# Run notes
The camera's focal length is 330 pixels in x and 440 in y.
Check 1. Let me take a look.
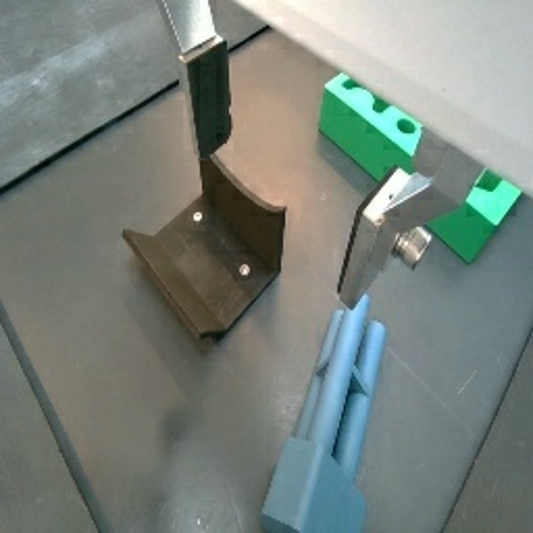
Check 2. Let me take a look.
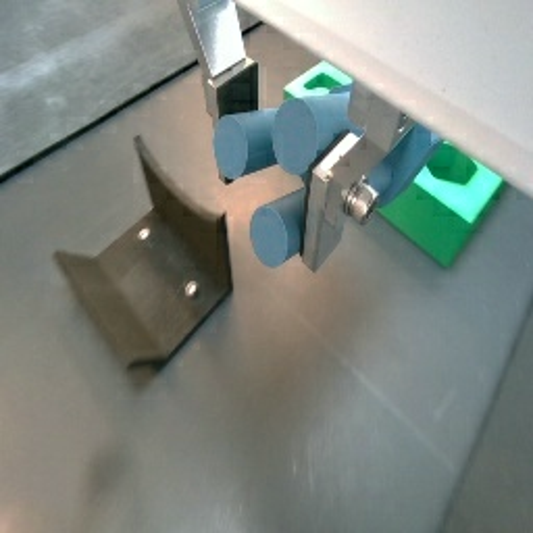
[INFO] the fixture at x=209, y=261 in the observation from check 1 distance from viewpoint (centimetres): 34.0
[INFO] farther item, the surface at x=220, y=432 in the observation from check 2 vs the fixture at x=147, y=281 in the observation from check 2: fixture at x=147, y=281 in the observation from check 2
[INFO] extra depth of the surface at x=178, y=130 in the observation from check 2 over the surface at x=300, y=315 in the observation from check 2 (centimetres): 13.9
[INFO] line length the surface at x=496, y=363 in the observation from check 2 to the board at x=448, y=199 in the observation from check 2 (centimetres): 11.2
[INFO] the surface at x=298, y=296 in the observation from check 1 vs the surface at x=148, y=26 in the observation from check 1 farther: surface at x=148, y=26 in the observation from check 1
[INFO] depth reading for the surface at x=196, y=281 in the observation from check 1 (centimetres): 32.8
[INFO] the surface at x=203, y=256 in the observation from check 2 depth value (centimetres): 31.0
